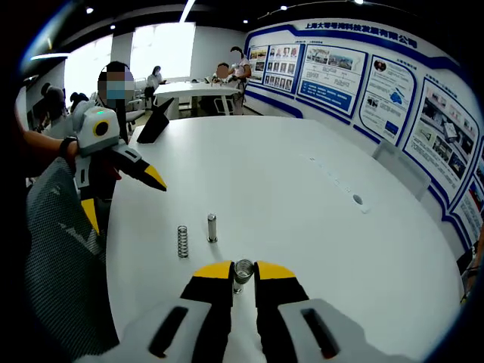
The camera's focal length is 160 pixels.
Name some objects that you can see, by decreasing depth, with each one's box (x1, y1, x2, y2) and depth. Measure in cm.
1. wall poster: [249, 46, 268, 83], 291.1 cm
2. white chair: [134, 78, 147, 91], 274.0 cm
3. wall poster: [263, 44, 300, 92], 238.6 cm
4. white chair: [213, 97, 234, 115], 207.1 cm
5. wall poster: [298, 45, 368, 116], 166.7 cm
6. white power strip: [302, 156, 370, 214], 38.3 cm
7. silver metal pin: [207, 213, 218, 243], 20.5 cm

